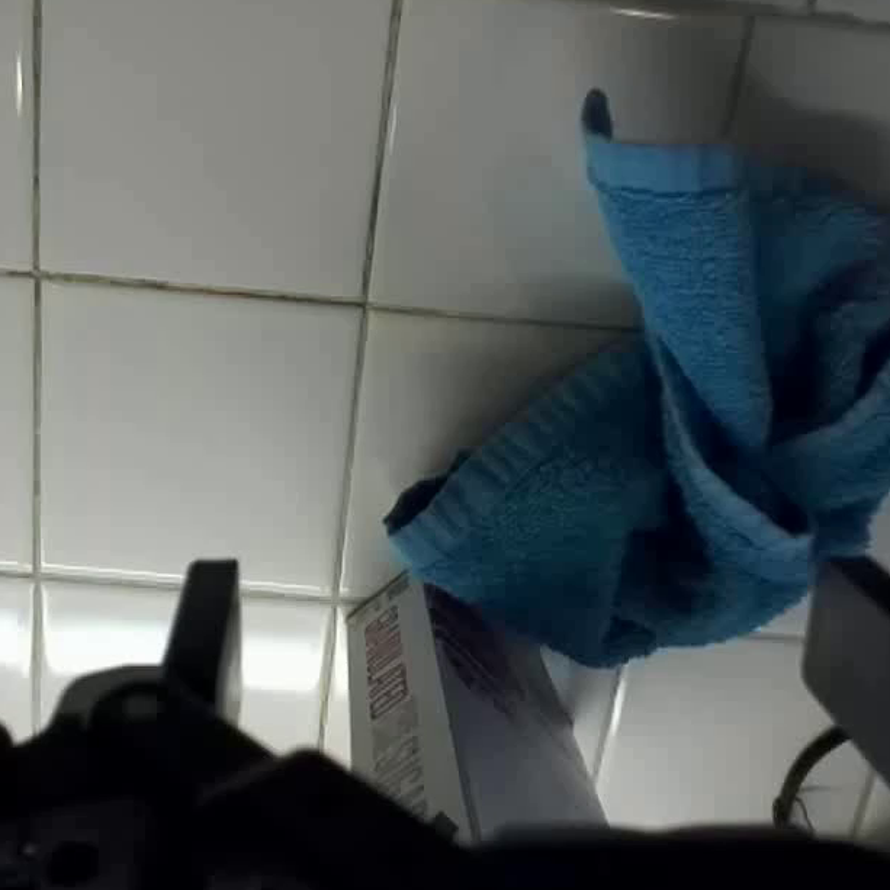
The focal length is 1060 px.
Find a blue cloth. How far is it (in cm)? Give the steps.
Position in the image: (838, 353)
Edges: (619, 662), (845, 191)
Apparent size = √((845 - 619)² + (662 - 191)²) = 522 px
Actual size ≈ 16.4 cm
Distance = focal length · actual size / apparent size = 1060 · 16.4 / 522 = 33.3 cm
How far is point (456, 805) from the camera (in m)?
0.245
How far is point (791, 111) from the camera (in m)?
0.342
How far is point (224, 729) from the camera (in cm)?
11.3
